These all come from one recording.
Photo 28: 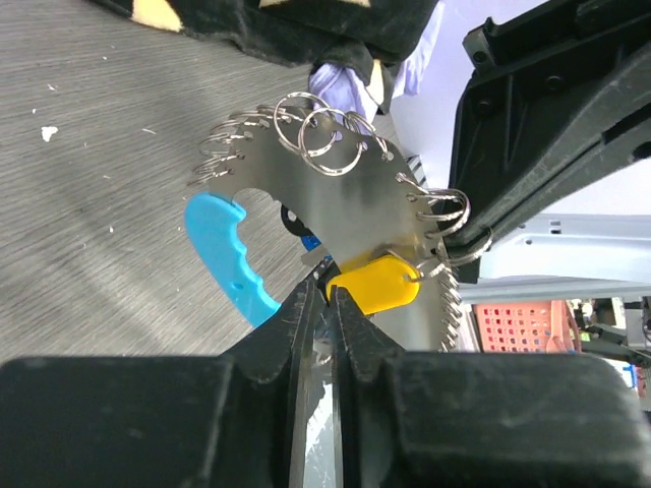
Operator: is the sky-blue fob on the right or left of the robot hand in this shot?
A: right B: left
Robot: B
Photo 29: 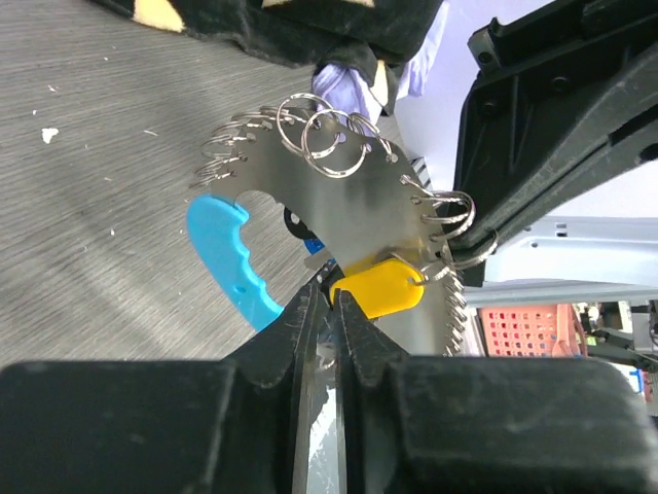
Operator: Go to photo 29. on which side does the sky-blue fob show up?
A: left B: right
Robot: A
